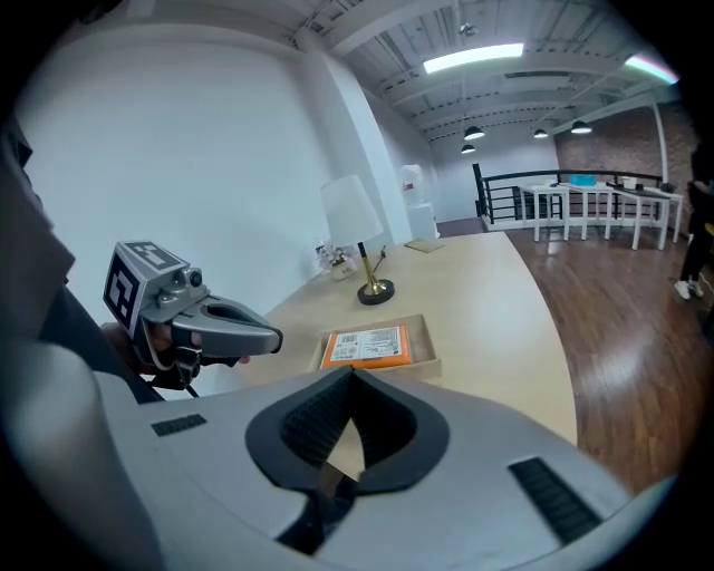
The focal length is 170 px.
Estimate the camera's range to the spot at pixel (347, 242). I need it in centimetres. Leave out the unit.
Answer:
42
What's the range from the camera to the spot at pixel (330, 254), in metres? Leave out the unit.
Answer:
0.72
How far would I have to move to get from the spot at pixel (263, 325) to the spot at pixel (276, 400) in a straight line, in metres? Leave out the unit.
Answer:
0.11
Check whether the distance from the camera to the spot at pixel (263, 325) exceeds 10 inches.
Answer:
no
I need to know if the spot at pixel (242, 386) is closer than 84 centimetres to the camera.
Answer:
yes
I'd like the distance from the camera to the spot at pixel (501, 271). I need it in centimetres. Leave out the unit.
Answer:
43
